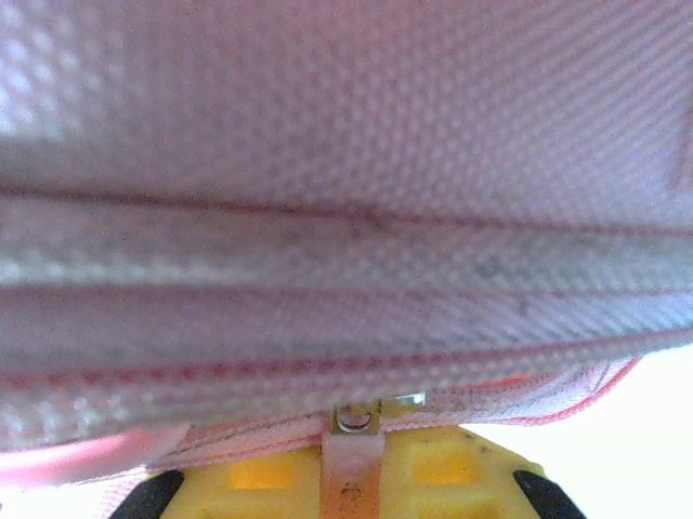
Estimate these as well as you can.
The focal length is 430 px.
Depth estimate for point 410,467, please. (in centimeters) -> 6.8 cm
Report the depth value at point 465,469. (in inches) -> 2.5 in
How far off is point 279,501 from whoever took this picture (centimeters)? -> 5.8 cm
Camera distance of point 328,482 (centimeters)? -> 6.0 cm
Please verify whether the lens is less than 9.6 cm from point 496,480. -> yes
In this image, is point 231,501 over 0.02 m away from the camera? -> yes
